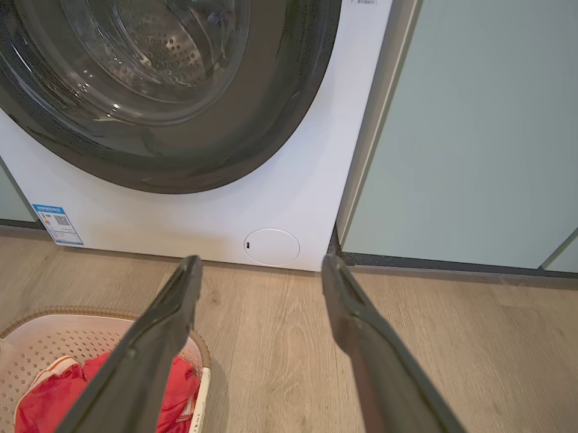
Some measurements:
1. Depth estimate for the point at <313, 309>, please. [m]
0.600m.
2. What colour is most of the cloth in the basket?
Red
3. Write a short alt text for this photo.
A gripper reaches over a wooden-looking floor toward a front-loading washing machine, with a laundry basket at the lower left.
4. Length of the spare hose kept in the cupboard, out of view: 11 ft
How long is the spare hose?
The spare hose is 11 ft long.
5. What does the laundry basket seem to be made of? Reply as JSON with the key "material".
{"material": "plastic"}
